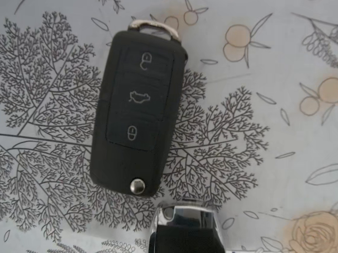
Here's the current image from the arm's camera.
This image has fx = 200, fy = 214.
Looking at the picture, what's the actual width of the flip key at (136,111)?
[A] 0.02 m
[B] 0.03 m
[B] 0.03 m
